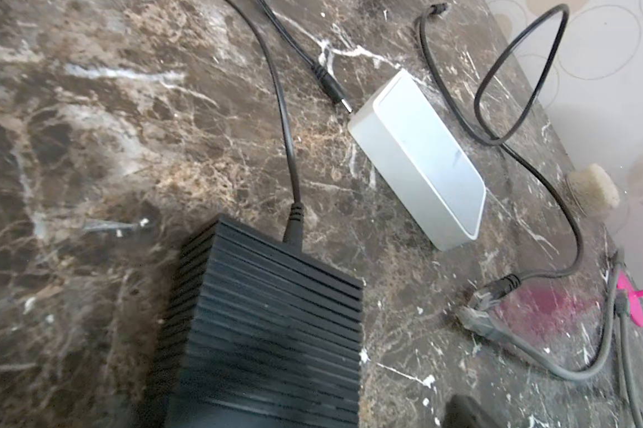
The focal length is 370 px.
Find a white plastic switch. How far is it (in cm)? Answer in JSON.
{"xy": [397, 129], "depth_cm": 22.3}
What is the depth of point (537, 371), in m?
0.267
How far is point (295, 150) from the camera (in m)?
0.194
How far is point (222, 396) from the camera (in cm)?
9.7
